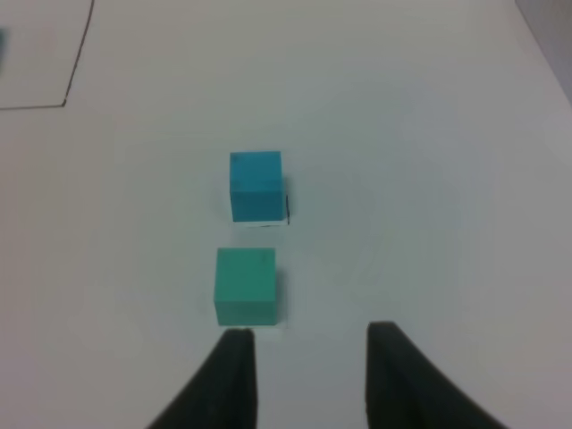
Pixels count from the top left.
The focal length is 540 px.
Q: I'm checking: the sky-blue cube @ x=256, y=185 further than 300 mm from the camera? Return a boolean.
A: true
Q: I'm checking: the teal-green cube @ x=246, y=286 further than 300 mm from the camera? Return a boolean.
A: true
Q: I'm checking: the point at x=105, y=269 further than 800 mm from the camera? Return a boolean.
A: false
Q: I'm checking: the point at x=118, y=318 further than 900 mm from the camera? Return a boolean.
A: false
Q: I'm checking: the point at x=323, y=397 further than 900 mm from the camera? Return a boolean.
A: false
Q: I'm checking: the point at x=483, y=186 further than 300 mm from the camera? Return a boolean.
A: true
